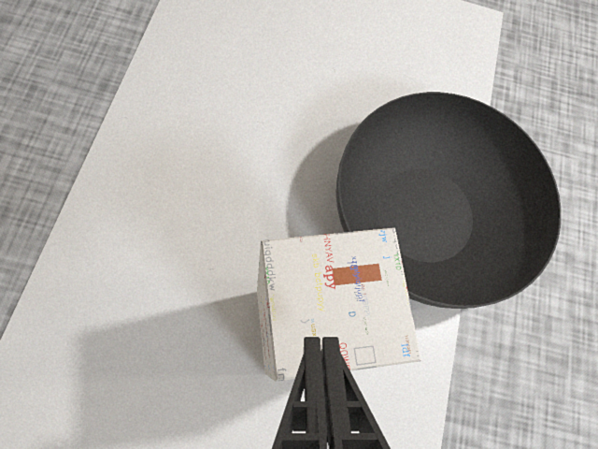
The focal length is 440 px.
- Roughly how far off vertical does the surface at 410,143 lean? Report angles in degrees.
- 56°.
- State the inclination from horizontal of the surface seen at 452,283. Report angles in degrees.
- 34°.
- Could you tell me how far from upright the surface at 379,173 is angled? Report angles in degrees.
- 64°.
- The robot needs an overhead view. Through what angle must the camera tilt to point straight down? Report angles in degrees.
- 18°.
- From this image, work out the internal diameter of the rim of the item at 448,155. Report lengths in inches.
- 5.7 inches.
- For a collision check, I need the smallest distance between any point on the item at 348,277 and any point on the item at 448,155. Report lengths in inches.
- 0.4 inches.
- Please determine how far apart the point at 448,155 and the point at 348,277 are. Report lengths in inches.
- 7.9 inches.
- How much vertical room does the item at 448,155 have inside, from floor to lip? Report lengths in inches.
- 1.8 inches.
